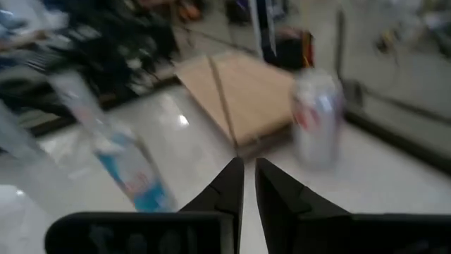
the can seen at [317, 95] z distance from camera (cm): 28
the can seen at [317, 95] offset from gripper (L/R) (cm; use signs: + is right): 10
